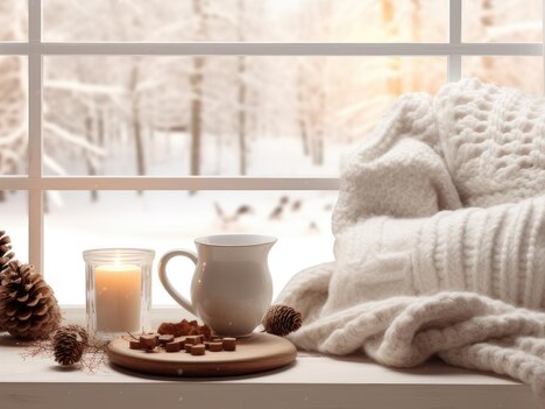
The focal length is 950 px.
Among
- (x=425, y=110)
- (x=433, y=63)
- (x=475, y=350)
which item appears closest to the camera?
(x=475, y=350)

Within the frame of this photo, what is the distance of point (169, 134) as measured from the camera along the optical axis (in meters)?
3.03

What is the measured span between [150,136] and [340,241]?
1.55m

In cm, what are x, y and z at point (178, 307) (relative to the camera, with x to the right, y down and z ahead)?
(-19, 21, 193)

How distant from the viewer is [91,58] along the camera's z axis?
2967 mm

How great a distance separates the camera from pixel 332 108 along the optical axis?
2.85 m

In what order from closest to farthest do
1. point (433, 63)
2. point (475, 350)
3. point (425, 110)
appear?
point (475, 350) → point (425, 110) → point (433, 63)

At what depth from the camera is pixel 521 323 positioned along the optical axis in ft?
4.35

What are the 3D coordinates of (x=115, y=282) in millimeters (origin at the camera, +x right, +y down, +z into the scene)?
(-253, 126, 1542)

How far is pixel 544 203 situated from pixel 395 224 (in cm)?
24

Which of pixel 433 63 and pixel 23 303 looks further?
pixel 433 63

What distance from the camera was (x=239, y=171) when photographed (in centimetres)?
291

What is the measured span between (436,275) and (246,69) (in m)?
1.58

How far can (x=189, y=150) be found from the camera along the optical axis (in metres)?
2.95

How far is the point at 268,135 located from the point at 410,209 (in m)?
1.40

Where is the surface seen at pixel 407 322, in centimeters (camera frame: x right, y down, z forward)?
(19, 16, 133)

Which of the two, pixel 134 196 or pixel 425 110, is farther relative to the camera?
pixel 134 196

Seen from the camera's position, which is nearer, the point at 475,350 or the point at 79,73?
the point at 475,350

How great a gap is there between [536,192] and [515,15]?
160cm

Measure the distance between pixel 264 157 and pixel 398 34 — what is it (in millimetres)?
564

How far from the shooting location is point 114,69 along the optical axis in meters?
2.95

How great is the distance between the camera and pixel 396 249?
147 cm

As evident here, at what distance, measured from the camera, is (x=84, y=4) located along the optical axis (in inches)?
117
